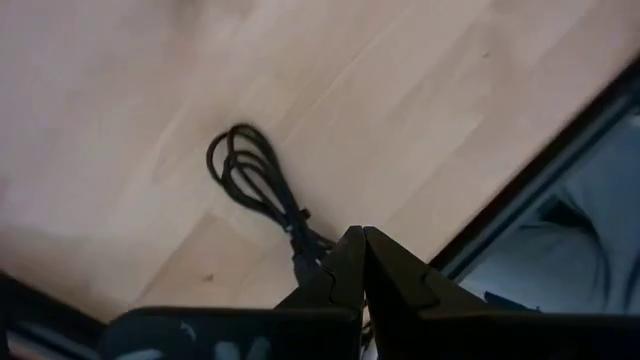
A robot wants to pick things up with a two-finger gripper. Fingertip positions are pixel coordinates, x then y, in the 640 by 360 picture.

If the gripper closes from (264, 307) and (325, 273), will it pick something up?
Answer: No

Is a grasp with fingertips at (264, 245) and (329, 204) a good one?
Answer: Yes

